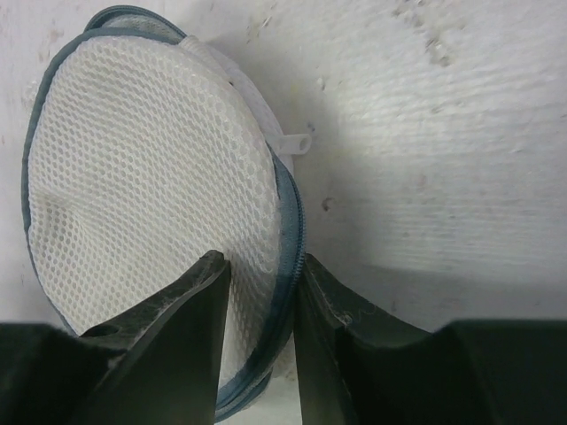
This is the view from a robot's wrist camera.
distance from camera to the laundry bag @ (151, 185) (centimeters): 16.0
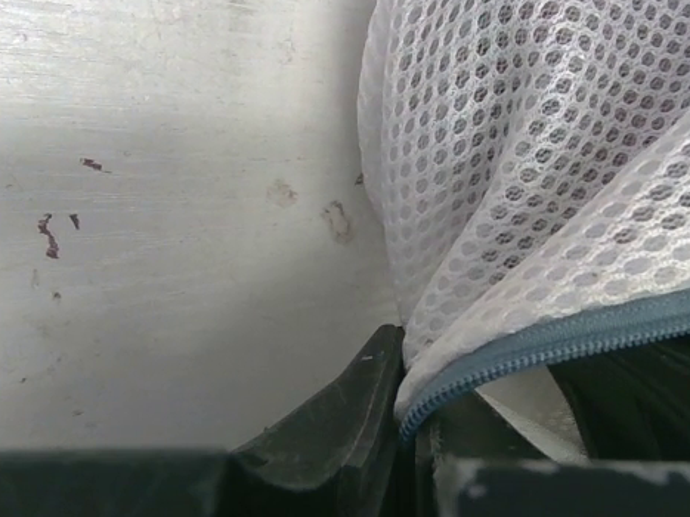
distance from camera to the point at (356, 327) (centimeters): 17.0
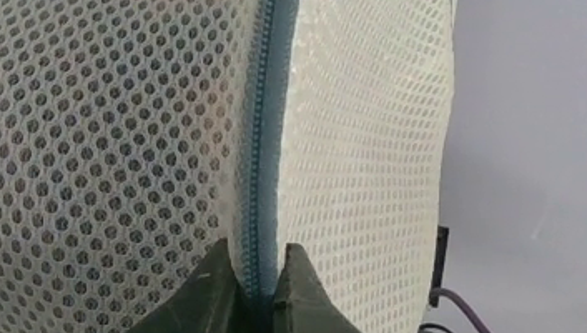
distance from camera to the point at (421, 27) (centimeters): 21.5
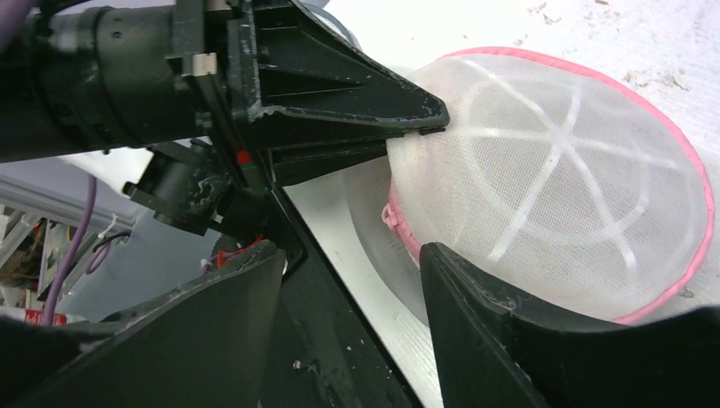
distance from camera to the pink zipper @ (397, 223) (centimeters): 15.5
